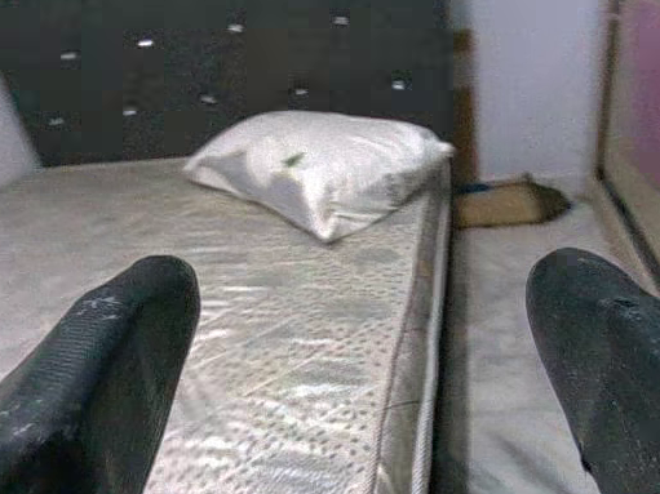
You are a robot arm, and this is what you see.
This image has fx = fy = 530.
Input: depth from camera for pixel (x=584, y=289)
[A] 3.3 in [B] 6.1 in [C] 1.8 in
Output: A
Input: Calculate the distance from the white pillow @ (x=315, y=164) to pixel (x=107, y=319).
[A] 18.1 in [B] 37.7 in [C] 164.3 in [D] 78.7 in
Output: B
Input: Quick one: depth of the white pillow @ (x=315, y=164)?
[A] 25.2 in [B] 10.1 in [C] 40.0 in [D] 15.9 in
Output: C
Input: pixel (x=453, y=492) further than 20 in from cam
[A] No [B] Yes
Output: B
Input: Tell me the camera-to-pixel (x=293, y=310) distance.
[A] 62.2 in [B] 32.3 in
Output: B
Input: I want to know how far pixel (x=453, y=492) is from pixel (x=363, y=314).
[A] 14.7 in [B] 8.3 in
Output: A
